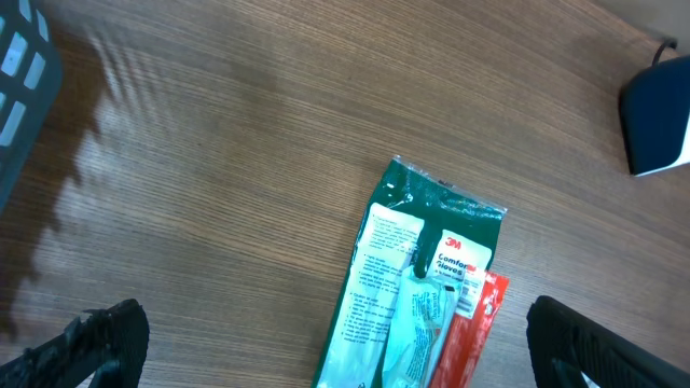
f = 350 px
- sideways move to the long red packet: Right 108 mm
- sideways move to the package near <429, 294>: Right 70 mm
- the long red packet approach depth from the jaw tips: 154 mm
- Cam view up-or-down from the tool axis for the long red packet: Down
